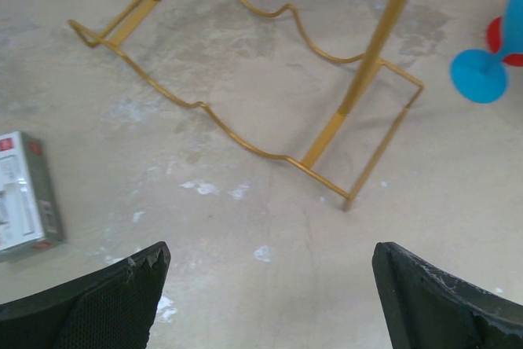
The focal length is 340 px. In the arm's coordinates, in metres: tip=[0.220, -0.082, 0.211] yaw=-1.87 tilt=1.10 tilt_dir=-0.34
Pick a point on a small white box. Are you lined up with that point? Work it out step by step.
Small white box: pixel (9, 197)
Spot straight below the gripper: (269, 268)
Gap right in the image ≈ -0.238 m
Gap up in the image ≈ 0.059 m
Image right, in the arm's axes = (cos(yaw), sin(yaw)) = (cos(-1.87), sin(-1.87)) = (-0.295, -0.956)
Image up, in the arm's axes = (-sin(yaw), cos(yaw)) = (0.956, -0.295)
Move = gap right × image right + gap up × image up = -0.238 × (-0.295, -0.956) + 0.059 × (0.956, -0.295) = (0.127, 0.210) m
New position = tip + move = (0.220, -0.082) + (0.127, 0.210) = (0.347, 0.128) m
Distance to move = √(0.127² + 0.210²) = 0.245 m
Lined up (within 0.02 m)? 0.245 ≥ 0.02, so no
